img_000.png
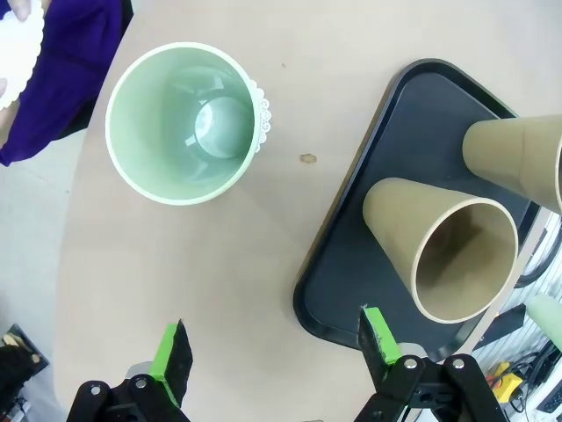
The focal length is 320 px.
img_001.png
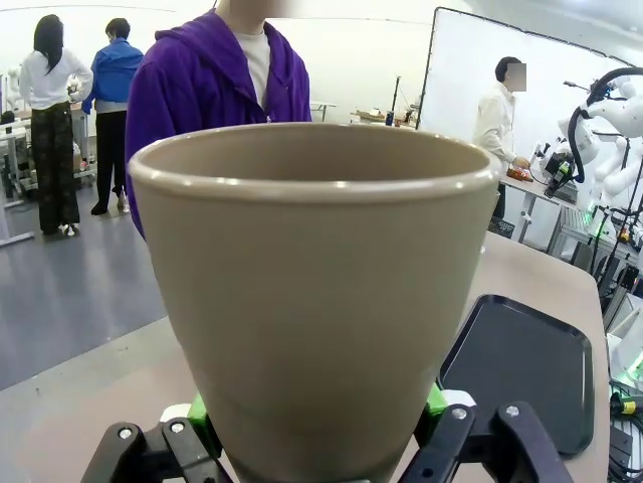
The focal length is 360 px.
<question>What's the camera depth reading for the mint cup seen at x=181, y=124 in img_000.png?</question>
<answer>Around 25.7 cm</answer>
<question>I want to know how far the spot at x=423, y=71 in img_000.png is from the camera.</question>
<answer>Around 28.9 cm</answer>
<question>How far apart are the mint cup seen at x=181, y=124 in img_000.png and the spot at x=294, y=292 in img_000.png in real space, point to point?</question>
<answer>Around 20.7 cm</answer>
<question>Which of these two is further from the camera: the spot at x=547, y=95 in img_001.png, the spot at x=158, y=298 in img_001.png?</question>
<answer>The spot at x=547, y=95 in img_001.png</answer>
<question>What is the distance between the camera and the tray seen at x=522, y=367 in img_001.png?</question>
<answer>Around 49.8 cm</answer>
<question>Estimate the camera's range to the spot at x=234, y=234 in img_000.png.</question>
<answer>Around 33.4 cm</answer>
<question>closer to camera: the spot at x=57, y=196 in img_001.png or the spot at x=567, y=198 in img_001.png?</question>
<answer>The spot at x=567, y=198 in img_001.png</answer>
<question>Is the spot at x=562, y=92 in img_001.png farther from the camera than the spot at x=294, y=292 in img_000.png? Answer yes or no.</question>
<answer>Yes</answer>
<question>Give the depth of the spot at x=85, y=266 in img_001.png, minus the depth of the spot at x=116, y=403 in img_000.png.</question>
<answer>198.0 cm</answer>
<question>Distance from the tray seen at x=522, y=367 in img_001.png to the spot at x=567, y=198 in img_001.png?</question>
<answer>Around 193.0 cm</answer>
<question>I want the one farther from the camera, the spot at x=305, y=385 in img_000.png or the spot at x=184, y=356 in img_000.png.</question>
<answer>The spot at x=305, y=385 in img_000.png</answer>
